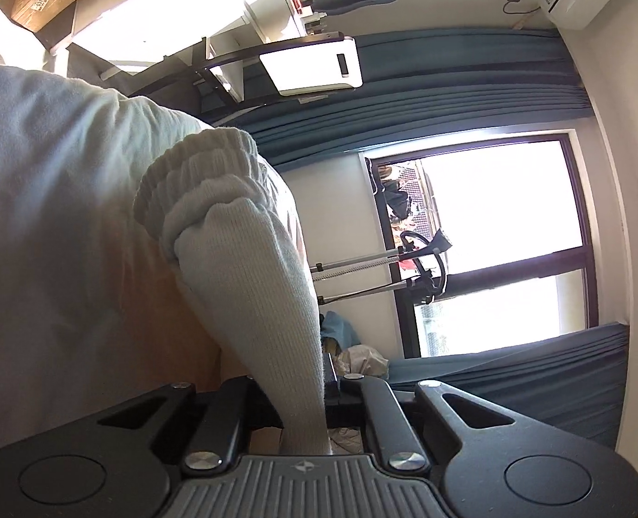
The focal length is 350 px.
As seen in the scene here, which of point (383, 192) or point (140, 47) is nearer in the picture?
point (140, 47)

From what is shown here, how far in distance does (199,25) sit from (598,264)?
249.6 cm

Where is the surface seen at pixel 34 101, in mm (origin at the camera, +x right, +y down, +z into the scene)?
(-156, -91, 128)

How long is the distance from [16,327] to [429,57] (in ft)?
6.944

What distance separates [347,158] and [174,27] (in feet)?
3.942

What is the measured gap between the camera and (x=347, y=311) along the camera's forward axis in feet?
6.234

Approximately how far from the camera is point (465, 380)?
1744 millimetres

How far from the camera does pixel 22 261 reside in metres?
0.128

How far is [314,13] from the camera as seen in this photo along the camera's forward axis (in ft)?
4.131

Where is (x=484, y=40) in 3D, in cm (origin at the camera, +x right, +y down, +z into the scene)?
(101.0, -132.8, 161.3)

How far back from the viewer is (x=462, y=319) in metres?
1.977

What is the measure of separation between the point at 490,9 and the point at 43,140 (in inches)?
86.52

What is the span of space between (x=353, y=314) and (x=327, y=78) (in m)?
1.225

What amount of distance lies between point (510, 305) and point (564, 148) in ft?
3.688

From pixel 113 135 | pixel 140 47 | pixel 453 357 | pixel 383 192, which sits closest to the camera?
pixel 113 135

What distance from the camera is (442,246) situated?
4.849 feet

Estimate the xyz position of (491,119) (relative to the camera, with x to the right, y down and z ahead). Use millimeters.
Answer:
(967, -791, 1658)

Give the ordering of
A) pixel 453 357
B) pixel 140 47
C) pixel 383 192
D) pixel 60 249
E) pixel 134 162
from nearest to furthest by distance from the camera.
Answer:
pixel 60 249
pixel 134 162
pixel 140 47
pixel 453 357
pixel 383 192

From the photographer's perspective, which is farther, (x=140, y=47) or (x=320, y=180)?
(x=320, y=180)

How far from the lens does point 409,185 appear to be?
2.063 meters

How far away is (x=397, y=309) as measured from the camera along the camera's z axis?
76.38 inches

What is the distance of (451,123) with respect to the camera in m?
1.690

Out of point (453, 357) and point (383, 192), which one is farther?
point (383, 192)
